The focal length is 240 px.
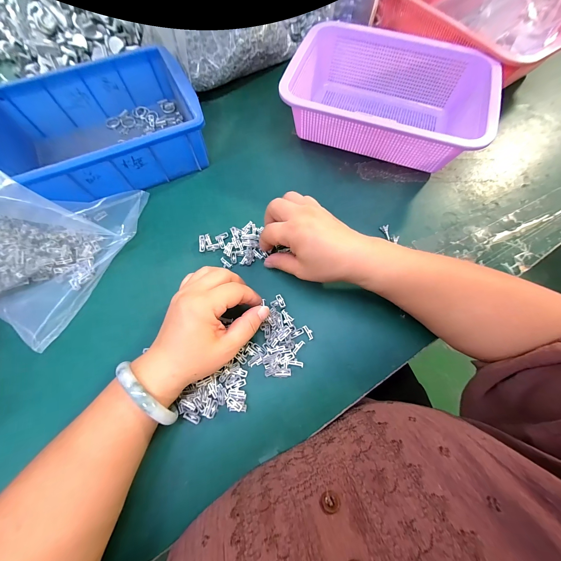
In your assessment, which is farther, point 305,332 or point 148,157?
point 148,157

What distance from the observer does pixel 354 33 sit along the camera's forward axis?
351 millimetres

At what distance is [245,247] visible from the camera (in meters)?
0.30

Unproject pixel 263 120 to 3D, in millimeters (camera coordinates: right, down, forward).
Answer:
(-27, -258, 384)

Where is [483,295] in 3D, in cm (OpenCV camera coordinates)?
(18.9, 1.4, 22.2)

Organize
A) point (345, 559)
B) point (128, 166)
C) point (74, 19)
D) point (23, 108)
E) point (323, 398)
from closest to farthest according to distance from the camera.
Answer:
point (345, 559) → point (323, 398) → point (128, 166) → point (23, 108) → point (74, 19)

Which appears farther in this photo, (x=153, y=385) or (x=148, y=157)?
(x=148, y=157)

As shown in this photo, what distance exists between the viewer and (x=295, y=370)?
25.1 centimetres

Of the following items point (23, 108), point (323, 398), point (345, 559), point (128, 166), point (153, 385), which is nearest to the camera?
point (345, 559)

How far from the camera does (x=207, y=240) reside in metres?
0.30

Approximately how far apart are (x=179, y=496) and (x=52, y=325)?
0.711ft

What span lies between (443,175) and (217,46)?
0.38 m

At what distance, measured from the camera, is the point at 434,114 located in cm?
38.2

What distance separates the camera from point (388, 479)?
0.17 metres

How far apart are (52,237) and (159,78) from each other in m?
0.28

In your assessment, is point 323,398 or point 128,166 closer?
point 323,398

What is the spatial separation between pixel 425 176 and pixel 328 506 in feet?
1.29

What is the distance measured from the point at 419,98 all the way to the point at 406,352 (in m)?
0.40

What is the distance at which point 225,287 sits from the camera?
0.22 meters

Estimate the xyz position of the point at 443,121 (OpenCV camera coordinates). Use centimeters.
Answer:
(25.3, -24.7, 37.1)

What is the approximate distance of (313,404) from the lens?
9.48 inches

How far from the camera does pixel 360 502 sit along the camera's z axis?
0.552 ft

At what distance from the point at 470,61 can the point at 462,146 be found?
158 millimetres
